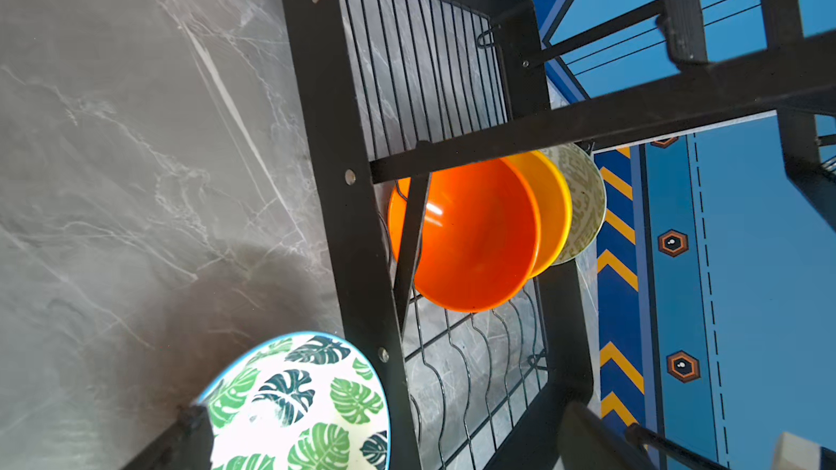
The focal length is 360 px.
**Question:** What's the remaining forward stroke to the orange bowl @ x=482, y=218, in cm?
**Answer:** Estimated 17.7 centimeters.

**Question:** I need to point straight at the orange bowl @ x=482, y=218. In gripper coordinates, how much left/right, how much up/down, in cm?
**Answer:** The in-plane displacement from the gripper axis to the orange bowl @ x=482, y=218 amounts to 6.8 centimeters to the right and 3.1 centimeters down.

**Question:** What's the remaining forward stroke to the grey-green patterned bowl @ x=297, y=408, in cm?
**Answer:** Estimated 8.2 centimeters.

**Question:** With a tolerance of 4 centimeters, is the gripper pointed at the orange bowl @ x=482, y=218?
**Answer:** No

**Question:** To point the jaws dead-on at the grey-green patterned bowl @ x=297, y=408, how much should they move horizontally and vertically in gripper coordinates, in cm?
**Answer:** The gripper should go 5.6 centimeters to the left and 10.2 centimeters down.

